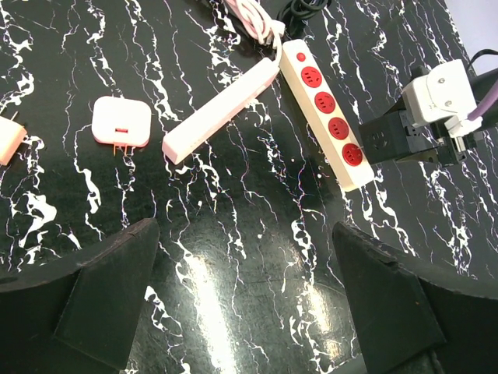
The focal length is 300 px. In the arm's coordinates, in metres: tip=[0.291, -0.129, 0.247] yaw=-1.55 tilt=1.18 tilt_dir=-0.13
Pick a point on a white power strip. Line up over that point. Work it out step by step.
White power strip: at (325, 118)
Going straight down, the gripper lands at: (178, 258)
Gap right in the image: about 0.197 m
Gap up in the image: about 0.211 m
Image right, in the arm's axes = (cos(yaw), sin(yaw)) = (cos(-1.55), sin(-1.55)) = (0.021, -1.000)
Image up, in the arm's axes = (-sin(yaw), cos(yaw)) = (1.000, 0.021)
Move = gap right * image right + gap up * image up = 0.197 * (0.021, -1.000) + 0.211 * (1.000, 0.021) = (0.215, -0.193) m
New position = tip + move = (0.291, -0.129) + (0.215, -0.193) = (0.506, -0.322) m
Distance to move = sqrt(0.215^2 + (-0.193)^2) = 0.289 m
Lined up before the move (within 0.02 m)? 0.289 >= 0.02, so no
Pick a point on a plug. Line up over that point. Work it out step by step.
Plug: at (12, 132)
Going straight down, the gripper lands at: (178, 258)
Gap right in the image: about -0.184 m
Gap up in the image: about 0.120 m
Image right, in the arm's axes = (cos(yaw), sin(yaw)) = (cos(-1.55), sin(-1.55)) = (0.021, -1.000)
Image up, in the arm's axes = (-sin(yaw), cos(yaw)) = (1.000, 0.021)
Move = gap right * image right + gap up * image up = -0.184 * (0.021, -1.000) + 0.120 * (1.000, 0.021) = (0.116, 0.187) m
New position = tip + move = (0.291, -0.129) + (0.116, 0.187) = (0.407, 0.058) m
Distance to move = sqrt(0.116^2 + 0.187^2) = 0.220 m
Lined up before the move (within 0.02 m)? 0.220 >= 0.02, so no
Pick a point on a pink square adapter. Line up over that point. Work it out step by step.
Pink square adapter: at (121, 120)
Going straight down, the gripper lands at: (178, 258)
Gap right in the image: about -0.082 m
Gap up in the image: about 0.158 m
Image right, in the arm's axes = (cos(yaw), sin(yaw)) = (cos(-1.55), sin(-1.55)) = (0.021, -1.000)
Image up, in the arm's axes = (-sin(yaw), cos(yaw)) = (1.000, 0.021)
Move = gap right * image right + gap up * image up = -0.082 * (0.021, -1.000) + 0.158 * (1.000, 0.021) = (0.156, 0.085) m
New position = tip + move = (0.291, -0.129) + (0.156, 0.085) = (0.447, -0.044) m
Distance to move = sqrt(0.156^2 + 0.085^2) = 0.178 m
Lined up before the move (within 0.02 m)? 0.178 >= 0.02, so no
